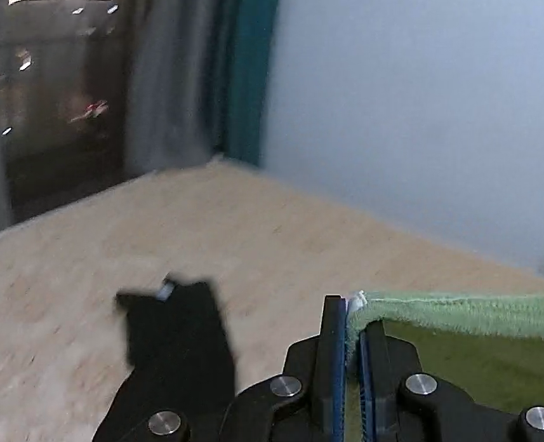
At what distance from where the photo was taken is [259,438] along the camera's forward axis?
6.9 cm

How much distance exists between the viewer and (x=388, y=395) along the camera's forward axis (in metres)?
0.080

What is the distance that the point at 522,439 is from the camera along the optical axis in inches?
2.43

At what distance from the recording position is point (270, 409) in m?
0.076

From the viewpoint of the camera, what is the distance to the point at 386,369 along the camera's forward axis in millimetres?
87
